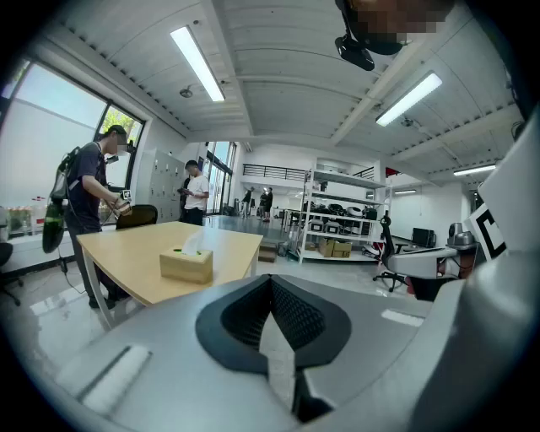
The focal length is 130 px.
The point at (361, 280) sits 1.73 meters from the camera.
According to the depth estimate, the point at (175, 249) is 0.38 meters from the camera.
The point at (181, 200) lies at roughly 2.62 meters from the camera.
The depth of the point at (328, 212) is 2.35 meters.
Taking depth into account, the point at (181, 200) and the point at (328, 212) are 3.22 meters apart.
